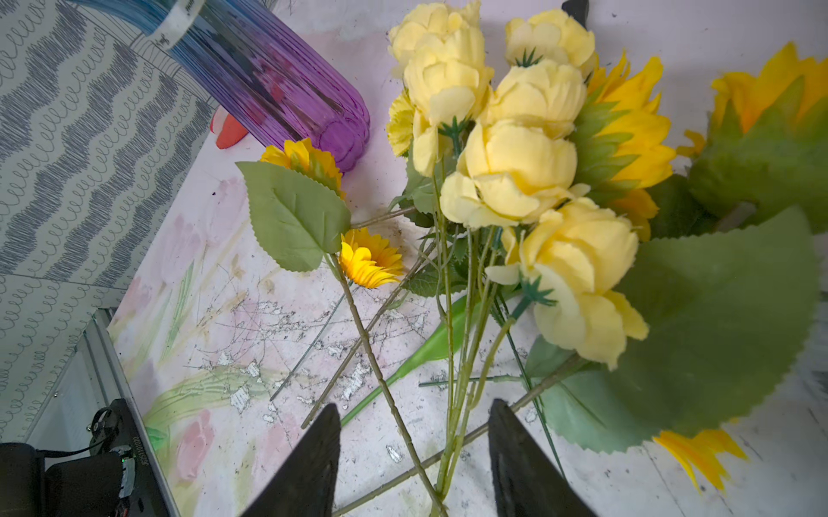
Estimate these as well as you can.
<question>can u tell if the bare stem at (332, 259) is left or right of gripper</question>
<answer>left</answer>
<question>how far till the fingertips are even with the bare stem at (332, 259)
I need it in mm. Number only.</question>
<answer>145</answer>
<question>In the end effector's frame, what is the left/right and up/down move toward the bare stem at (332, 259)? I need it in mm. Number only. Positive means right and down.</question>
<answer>(-65, 22)</answer>
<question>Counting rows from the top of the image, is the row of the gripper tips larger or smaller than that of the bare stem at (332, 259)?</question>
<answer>larger</answer>
